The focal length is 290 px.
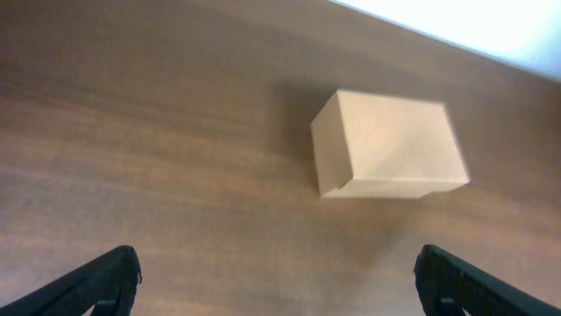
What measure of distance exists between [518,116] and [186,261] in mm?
821

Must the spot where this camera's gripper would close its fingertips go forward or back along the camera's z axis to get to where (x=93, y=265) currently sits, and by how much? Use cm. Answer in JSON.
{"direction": "back", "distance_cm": 1.9}

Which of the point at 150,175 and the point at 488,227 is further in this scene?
the point at 488,227

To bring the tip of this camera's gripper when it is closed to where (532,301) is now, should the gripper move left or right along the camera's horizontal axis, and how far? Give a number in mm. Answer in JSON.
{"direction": "right", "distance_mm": 55}

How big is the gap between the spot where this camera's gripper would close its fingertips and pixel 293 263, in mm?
322

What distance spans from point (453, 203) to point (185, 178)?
47.5cm

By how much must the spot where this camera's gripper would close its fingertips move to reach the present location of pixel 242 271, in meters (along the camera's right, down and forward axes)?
(-0.050, 0.115, 0.278)

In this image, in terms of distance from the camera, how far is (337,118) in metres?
0.406

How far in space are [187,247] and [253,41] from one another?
38.2 cm

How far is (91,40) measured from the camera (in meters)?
0.439

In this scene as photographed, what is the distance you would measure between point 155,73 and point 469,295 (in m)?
0.483

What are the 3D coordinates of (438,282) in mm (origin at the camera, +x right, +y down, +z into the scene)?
(46, 36, 83)

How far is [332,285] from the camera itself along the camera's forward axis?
1.314 feet

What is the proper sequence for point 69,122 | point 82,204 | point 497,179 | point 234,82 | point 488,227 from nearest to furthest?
point 82,204 < point 69,122 < point 234,82 < point 488,227 < point 497,179

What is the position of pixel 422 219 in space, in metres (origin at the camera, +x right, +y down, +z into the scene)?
(0.245, 0.106, 0.491)

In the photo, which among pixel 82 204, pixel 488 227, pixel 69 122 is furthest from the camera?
pixel 488 227

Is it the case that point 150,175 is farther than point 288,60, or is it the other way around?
point 288,60

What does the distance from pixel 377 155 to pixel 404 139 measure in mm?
61

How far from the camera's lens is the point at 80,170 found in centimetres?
36.3

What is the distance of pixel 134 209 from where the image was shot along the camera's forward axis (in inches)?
14.33

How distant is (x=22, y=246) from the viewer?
31.6 centimetres

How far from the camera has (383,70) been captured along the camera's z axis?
0.613 meters

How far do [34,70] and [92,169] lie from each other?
17.3 centimetres

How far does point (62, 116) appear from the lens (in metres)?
0.383

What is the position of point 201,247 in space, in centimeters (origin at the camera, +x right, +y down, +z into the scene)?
(-10.4, 11.6, 37.0)

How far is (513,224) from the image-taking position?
0.550 metres

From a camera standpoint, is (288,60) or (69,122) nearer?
(69,122)
